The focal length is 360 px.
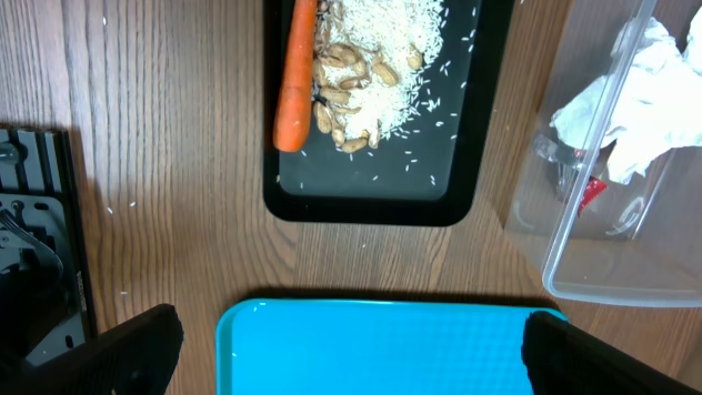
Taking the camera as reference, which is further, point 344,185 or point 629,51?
point 344,185

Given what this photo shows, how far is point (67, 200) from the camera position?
313mm

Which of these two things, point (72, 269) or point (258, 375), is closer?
point (72, 269)

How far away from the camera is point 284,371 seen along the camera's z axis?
1.401 feet

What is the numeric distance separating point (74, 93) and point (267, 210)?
188mm

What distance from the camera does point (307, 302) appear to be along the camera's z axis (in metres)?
0.390

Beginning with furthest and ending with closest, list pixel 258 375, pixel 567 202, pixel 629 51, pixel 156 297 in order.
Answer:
pixel 258 375 > pixel 156 297 > pixel 567 202 > pixel 629 51

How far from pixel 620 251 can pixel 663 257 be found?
43mm

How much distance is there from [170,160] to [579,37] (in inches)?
15.28

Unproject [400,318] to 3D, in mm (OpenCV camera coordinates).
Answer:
(57, 140, 414)

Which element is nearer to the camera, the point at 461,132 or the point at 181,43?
the point at 181,43

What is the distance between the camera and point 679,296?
1.051 feet

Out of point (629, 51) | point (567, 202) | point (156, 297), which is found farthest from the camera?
point (156, 297)

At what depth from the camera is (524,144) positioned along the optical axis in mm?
354

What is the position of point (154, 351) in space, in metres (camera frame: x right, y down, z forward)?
(-0.046, 0.036, 0.084)

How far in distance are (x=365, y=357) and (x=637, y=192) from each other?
35.5cm

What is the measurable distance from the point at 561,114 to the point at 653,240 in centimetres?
21.0

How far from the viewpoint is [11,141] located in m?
0.294

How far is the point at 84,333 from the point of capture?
36.2 centimetres

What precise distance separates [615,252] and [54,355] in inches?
24.05

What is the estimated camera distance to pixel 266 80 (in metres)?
0.295

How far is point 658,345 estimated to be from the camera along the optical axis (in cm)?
47.0

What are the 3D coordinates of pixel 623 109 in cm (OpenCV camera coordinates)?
(23.6, -7.6, 30.7)
